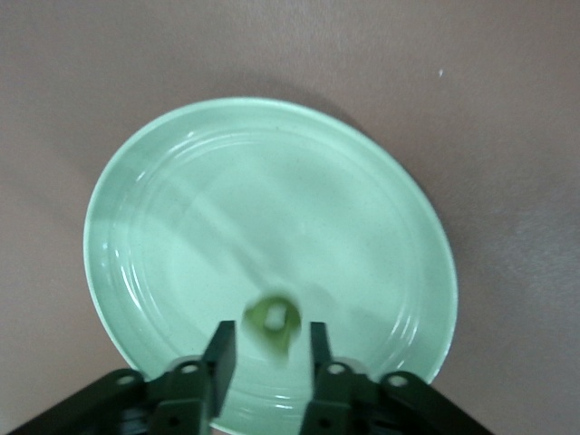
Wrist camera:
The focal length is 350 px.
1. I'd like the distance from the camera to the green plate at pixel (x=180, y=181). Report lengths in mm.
Maybe 189 mm.
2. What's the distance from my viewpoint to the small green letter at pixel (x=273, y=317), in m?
Around 0.191 m.
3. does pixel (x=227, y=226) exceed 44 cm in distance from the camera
No.
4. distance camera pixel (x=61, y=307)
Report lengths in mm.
Around 251 mm.
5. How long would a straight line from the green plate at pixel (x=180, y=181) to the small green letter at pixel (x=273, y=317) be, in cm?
It's about 8.9 cm.
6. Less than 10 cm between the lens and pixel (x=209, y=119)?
No.
